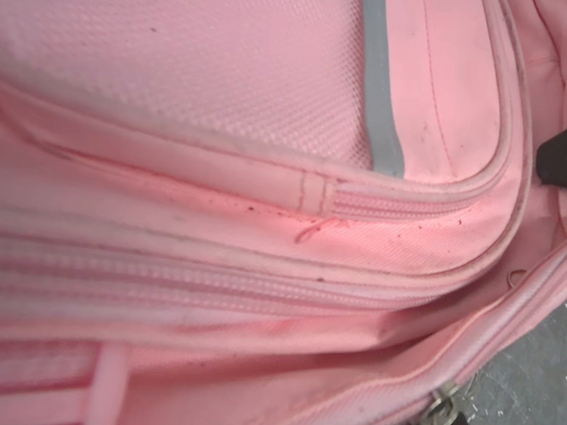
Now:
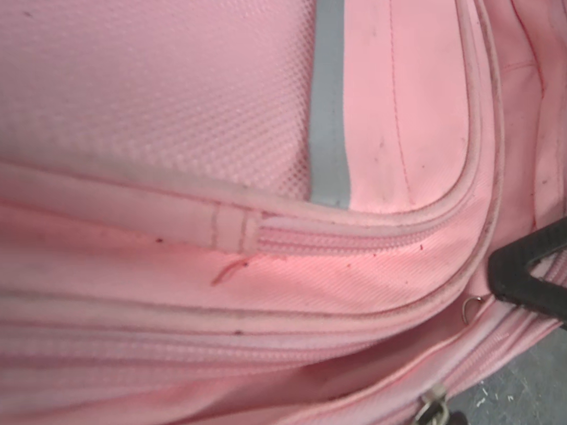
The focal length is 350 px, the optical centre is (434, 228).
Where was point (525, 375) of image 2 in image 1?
[514, 390]
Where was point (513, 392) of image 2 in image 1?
[502, 407]
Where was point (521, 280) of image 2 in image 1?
moved
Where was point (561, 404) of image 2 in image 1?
[550, 418]
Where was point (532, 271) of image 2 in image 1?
moved
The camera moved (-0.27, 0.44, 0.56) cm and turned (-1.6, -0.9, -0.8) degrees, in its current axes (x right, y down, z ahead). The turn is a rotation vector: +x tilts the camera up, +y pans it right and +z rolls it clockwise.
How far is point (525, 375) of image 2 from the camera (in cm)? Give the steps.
In image 1: (514, 390)
Lens distortion: small, but non-square pixels can throw off triangulation
Depth ≈ 18.7 cm
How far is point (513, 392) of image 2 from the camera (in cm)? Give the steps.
In image 1: (502, 407)
Lens distortion: small, but non-square pixels can throw off triangulation
Depth ≈ 17.6 cm
